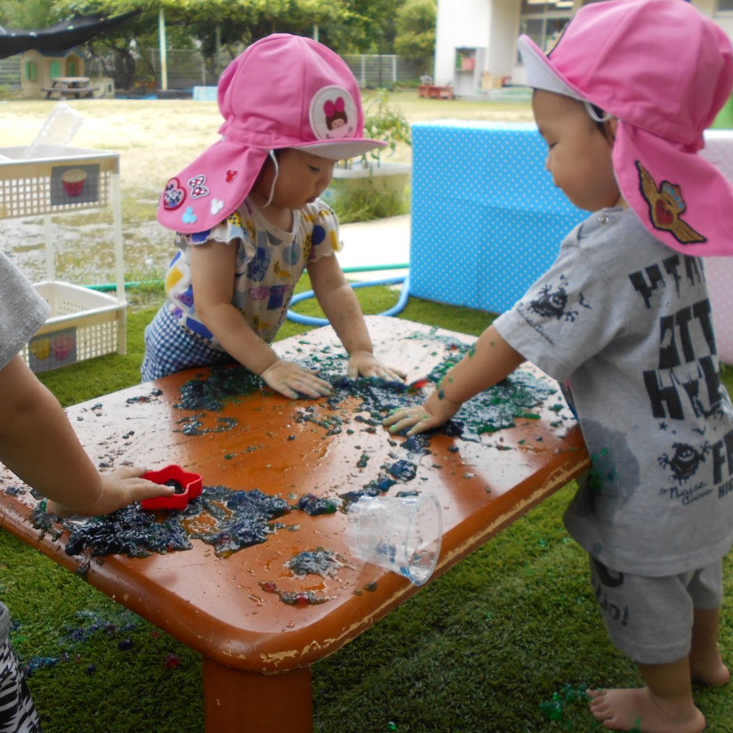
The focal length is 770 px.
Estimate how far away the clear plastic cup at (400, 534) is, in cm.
98.6
